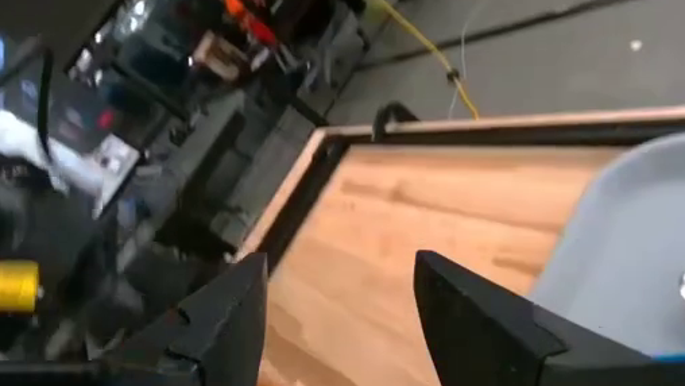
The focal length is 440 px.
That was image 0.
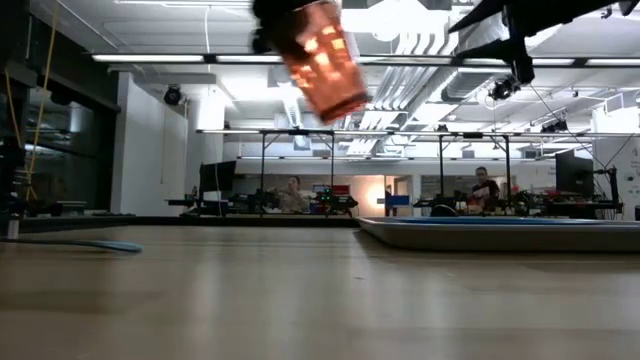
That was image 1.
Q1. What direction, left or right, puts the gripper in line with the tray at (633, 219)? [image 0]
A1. right

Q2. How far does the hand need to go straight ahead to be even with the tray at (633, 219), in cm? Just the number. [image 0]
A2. 22.9

